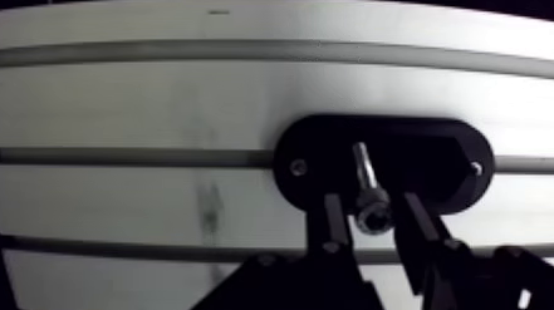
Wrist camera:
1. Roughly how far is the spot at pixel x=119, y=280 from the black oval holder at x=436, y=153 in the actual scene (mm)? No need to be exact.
172
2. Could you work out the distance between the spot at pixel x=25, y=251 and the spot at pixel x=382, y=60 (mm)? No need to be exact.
211
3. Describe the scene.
A dark two-fingered gripper reaches in from the bottom, with a shiny metal bolt at its fingertips. Behind it, a black plate with rounded ends is fixed to a silvery surface with long grey grooves. There are some dark smudges on the surface to the left.
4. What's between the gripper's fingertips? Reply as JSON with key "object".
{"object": "metal bolt"}
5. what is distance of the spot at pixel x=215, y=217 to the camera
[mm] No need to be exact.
229
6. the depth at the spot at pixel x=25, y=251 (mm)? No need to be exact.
236
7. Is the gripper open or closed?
Partly open
